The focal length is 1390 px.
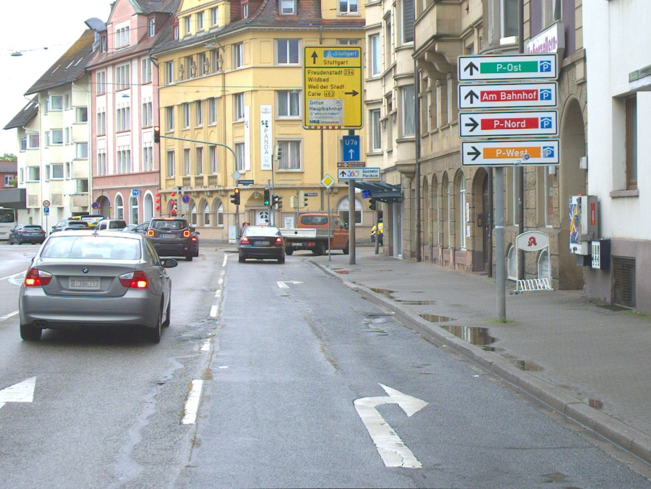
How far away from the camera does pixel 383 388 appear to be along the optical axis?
43.1 ft

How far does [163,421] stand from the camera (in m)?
10.9

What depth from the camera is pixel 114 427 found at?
10467 millimetres

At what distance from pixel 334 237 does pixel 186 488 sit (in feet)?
184

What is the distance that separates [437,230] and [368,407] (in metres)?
36.1

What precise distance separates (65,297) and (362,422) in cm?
639

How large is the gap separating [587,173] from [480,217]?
35.9ft

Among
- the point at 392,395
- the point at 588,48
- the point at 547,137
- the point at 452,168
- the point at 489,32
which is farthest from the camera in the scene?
the point at 452,168

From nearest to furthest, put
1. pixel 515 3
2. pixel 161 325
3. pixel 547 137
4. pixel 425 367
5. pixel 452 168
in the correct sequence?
pixel 425 367, pixel 161 325, pixel 547 137, pixel 515 3, pixel 452 168

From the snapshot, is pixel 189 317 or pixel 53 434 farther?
pixel 189 317

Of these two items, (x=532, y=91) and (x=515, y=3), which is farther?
(x=515, y=3)

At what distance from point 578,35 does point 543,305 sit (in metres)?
5.73

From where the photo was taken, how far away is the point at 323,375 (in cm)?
1418

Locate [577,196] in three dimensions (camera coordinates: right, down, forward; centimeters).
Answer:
(492, -93, 2722)

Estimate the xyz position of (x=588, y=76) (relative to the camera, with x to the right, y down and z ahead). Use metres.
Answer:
(4.84, -3.05, 25.52)

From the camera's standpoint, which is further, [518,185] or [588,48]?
[518,185]

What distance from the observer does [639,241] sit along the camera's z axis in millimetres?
22253

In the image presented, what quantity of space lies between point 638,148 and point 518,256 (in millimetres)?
9695

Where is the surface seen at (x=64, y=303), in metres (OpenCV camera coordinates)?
(-3.05, 0.68, 16.35)

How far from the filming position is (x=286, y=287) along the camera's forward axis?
103ft

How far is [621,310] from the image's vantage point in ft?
70.6

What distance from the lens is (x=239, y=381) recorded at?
1351cm

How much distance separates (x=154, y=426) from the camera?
415 inches
